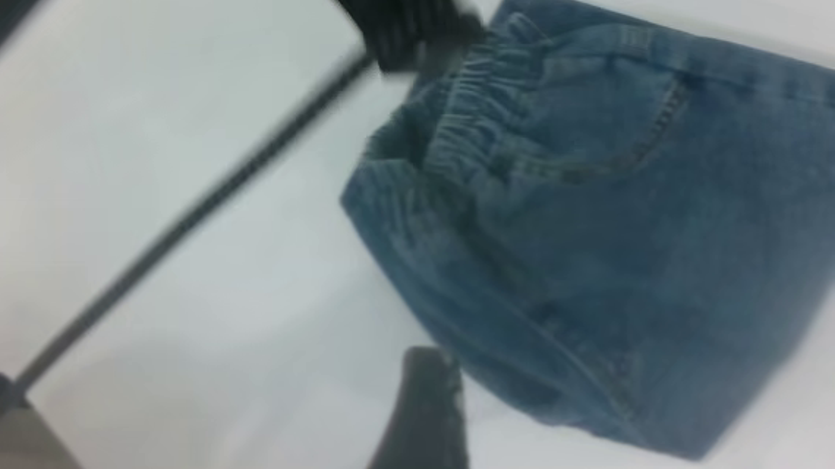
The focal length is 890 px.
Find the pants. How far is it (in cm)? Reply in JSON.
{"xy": [630, 235], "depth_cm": 47.4}
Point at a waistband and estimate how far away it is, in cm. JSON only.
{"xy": [484, 95], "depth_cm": 53.3}
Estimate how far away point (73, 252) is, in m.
0.680
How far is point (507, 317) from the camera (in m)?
0.487
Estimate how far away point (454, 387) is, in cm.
11.3
